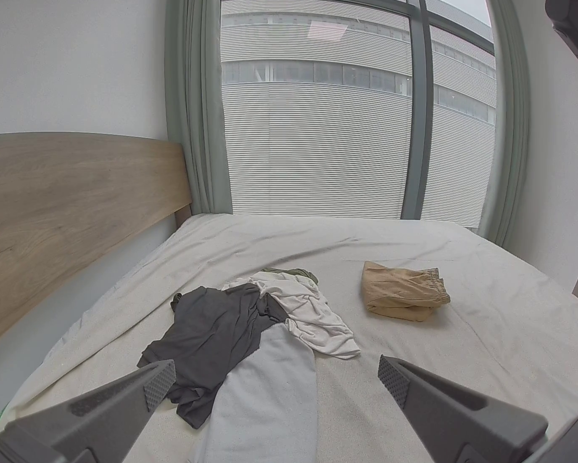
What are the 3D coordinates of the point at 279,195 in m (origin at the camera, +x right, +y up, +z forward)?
(-0.065, 0.251, 1.496)

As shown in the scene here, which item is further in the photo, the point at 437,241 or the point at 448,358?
the point at 437,241

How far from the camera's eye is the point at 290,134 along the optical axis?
4.551ft

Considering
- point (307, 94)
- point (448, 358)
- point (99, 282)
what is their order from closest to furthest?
point (448, 358), point (99, 282), point (307, 94)

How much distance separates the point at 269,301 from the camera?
1.616 ft

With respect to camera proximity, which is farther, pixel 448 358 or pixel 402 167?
pixel 402 167

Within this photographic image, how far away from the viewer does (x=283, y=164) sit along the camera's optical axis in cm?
144.3

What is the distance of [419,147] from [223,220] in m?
1.438

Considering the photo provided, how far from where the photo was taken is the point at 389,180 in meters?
1.546

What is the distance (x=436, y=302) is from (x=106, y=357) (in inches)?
30.14

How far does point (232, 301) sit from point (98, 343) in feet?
1.058

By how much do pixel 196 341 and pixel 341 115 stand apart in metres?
1.515

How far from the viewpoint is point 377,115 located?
139.4 cm

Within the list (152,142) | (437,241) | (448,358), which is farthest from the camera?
(437,241)

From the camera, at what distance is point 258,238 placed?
3.222 ft

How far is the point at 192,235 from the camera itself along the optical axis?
0.974 meters

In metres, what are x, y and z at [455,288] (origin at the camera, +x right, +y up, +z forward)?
(0.568, -0.180, 0.622)

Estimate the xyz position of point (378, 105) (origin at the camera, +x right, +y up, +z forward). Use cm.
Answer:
(63.4, 88.5, 137.1)

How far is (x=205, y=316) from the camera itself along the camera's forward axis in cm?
42.5

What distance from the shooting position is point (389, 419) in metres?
0.259

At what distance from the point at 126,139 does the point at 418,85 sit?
1.807 m

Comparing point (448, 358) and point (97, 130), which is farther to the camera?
point (97, 130)

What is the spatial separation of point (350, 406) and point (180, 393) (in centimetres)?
27.7
